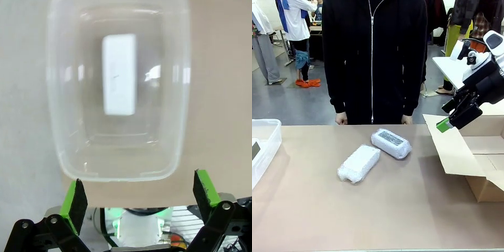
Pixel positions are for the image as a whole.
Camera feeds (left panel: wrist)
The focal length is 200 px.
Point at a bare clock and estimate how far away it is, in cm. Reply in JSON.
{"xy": [120, 73], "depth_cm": 32.0}
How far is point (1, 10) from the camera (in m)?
0.341
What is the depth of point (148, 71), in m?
0.382
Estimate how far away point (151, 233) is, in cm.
56.7
